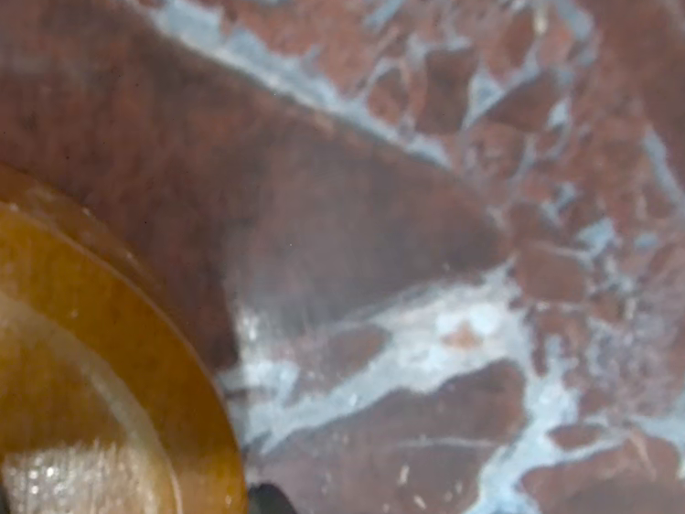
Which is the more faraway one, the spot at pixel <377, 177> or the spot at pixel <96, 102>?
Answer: Looks like the spot at pixel <377, 177>.
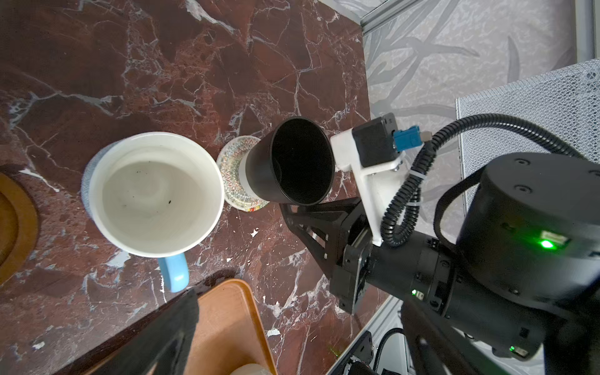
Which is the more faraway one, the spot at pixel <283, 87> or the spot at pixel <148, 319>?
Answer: Looks like the spot at pixel <283, 87>.
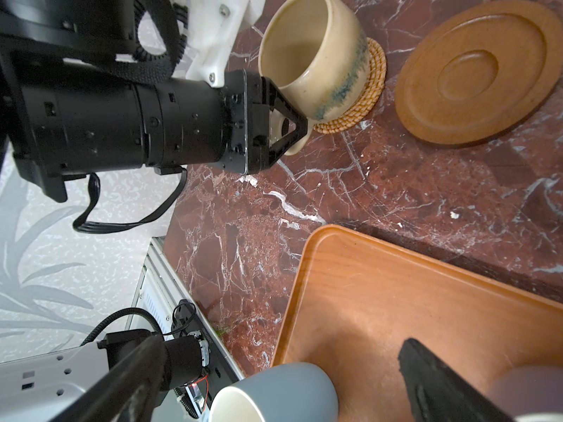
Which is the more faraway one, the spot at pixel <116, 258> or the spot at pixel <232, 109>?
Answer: Looks like the spot at pixel <116, 258>.
